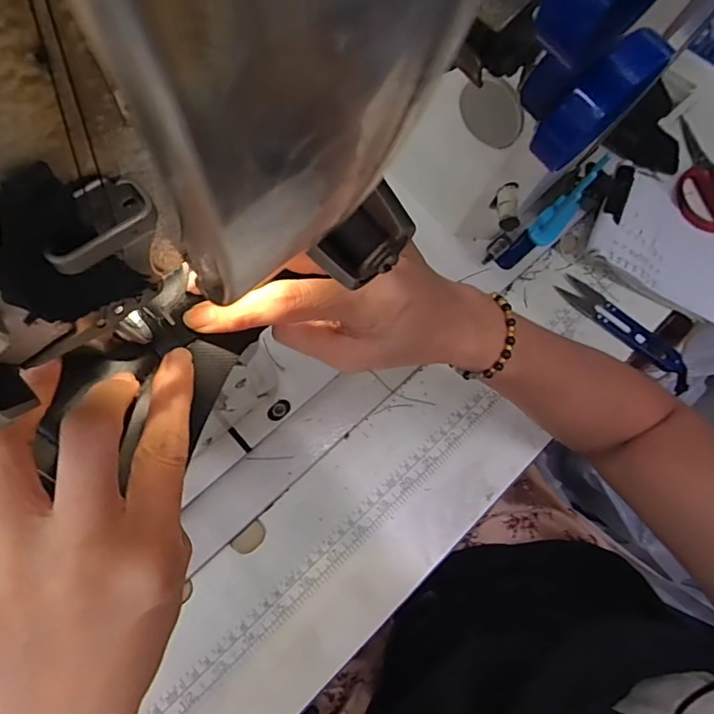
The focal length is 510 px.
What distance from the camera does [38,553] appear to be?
0.15 metres

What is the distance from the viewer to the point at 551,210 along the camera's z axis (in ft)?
1.55

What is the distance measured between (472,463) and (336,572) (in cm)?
13.1

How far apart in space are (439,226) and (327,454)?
226mm

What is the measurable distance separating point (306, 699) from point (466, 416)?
8.91 inches

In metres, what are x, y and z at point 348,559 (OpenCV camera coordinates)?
(-0.006, 0.146, 0.369)

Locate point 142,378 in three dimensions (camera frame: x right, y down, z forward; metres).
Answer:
(-0.085, 0.009, 0.204)

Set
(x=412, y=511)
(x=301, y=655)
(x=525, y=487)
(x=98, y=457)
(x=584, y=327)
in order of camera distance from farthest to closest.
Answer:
(x=525, y=487)
(x=584, y=327)
(x=412, y=511)
(x=301, y=655)
(x=98, y=457)

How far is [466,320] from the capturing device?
10.33 inches

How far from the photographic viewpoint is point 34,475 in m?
0.15

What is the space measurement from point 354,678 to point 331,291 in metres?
0.46

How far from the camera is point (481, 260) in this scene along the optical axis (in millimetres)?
455

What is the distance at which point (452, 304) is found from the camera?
25.5 cm

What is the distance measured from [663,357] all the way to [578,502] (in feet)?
1.20

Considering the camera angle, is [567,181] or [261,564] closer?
[261,564]

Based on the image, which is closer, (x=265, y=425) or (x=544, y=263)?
(x=265, y=425)

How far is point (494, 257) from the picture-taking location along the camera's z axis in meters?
0.45

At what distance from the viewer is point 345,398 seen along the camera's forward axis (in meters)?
0.41

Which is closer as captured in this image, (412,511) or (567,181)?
(412,511)

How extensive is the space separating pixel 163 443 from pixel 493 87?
28.0 centimetres

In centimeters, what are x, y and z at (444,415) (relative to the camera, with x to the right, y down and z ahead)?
(7.1, 4.7, 41.3)

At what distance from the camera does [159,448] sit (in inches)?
7.05

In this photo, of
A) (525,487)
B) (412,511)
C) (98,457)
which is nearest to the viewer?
(98,457)
